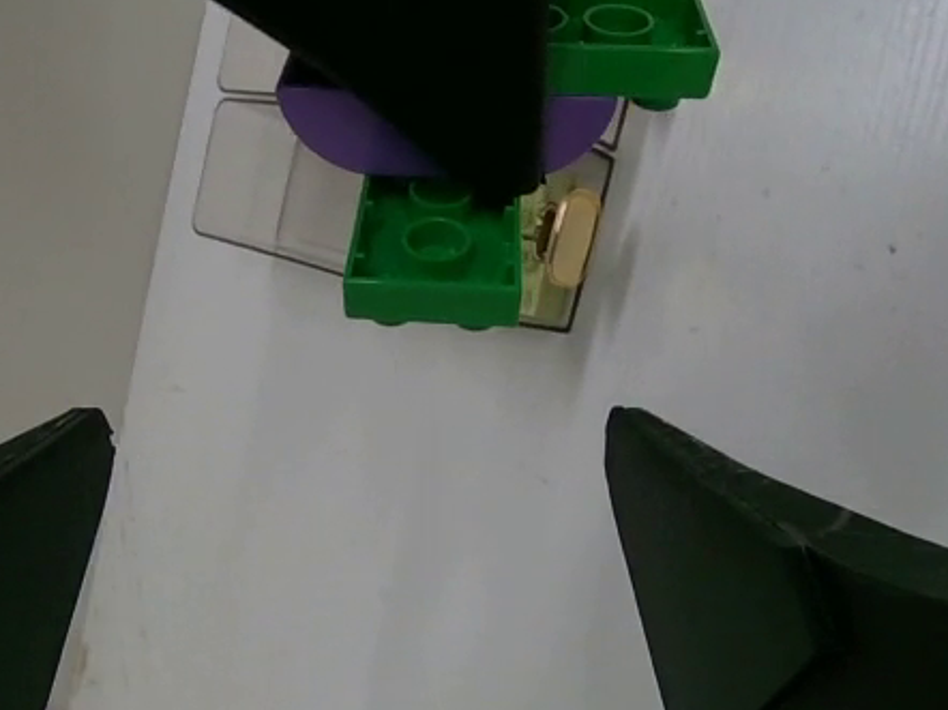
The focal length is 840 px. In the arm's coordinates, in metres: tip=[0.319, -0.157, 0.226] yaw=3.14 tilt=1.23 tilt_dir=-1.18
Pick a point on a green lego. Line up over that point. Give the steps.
Green lego: at (432, 258)
Going straight down, the gripper lands at: (815, 447)
Error right in the picture ≈ 0.011 m (measured in the arm's xy plane; from this camera angle, the point appears left of the landing spot)
Error up in the picture ≈ 0.030 m
Picture right, in the arm's axes = (cos(yaw), sin(yaw)) = (cos(3.14), sin(3.14)) = (-1.000, 0.002)
Picture up, in the arm's axes = (-sin(yaw), cos(yaw)) = (-0.002, -1.000)
Move = error right × picture right + error up × picture up = 0.011 × (-1.000, 0.002) + 0.030 × (-0.002, -1.000) = (-0.011, -0.030) m
Target = tip + move = (0.319, -0.157) + (-0.011, -0.030) = (0.308, -0.187) m
Length of the move = √((-0.011)² + (-0.030)²) = 0.032 m
Lined up already (within 0.02 m)? 0.032 ≥ 0.02, so no
